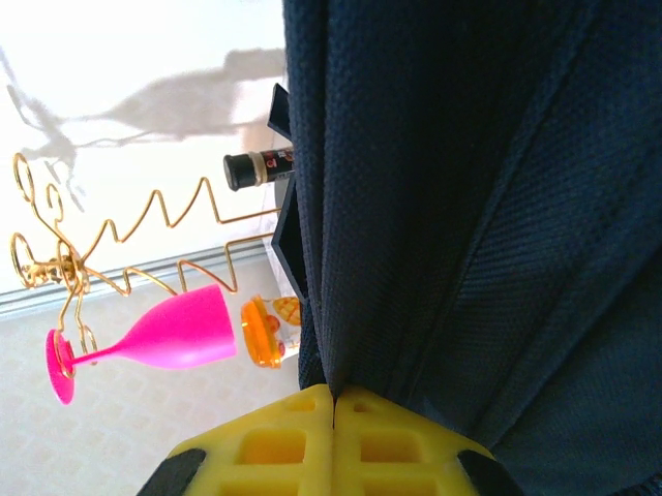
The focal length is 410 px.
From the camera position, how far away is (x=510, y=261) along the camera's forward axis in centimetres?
7.3

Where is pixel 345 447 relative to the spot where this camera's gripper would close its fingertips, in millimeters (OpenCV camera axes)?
(2, -5, -29)

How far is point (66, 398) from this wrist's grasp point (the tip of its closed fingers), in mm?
411

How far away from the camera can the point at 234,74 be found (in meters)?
0.497

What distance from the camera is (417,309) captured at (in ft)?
0.277

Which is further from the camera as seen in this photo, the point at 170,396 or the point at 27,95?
the point at 170,396

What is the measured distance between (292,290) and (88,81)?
1.475ft

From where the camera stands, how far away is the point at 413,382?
0.094 m

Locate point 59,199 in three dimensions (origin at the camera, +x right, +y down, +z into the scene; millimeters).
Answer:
(-362, -69, 538)

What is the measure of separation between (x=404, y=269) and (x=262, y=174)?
39.6cm

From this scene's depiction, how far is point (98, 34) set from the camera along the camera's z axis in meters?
0.387

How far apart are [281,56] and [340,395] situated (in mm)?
501

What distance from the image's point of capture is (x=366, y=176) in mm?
65

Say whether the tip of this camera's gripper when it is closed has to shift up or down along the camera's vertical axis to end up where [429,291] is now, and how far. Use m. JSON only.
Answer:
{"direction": "up", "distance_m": 0.028}

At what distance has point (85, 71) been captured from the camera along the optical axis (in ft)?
1.355

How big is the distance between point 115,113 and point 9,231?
0.254m

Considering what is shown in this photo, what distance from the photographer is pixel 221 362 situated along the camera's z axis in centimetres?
79.2

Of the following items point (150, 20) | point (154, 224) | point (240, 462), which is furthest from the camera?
point (154, 224)

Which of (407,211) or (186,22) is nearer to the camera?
(407,211)

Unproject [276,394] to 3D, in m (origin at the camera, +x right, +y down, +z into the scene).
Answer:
(-0.105, 0.278, 0.789)

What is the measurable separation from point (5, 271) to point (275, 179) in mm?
494

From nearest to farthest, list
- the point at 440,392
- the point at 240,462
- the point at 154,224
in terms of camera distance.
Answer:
1. the point at 240,462
2. the point at 440,392
3. the point at 154,224

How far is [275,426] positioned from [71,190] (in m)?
0.597

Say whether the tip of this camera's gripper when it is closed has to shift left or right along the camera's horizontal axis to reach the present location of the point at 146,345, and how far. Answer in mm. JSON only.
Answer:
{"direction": "left", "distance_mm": 190}

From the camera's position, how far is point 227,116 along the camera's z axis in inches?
21.75

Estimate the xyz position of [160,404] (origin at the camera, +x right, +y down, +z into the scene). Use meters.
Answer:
(-0.308, 0.278, 0.732)

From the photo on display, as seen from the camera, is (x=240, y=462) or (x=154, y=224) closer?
(x=240, y=462)
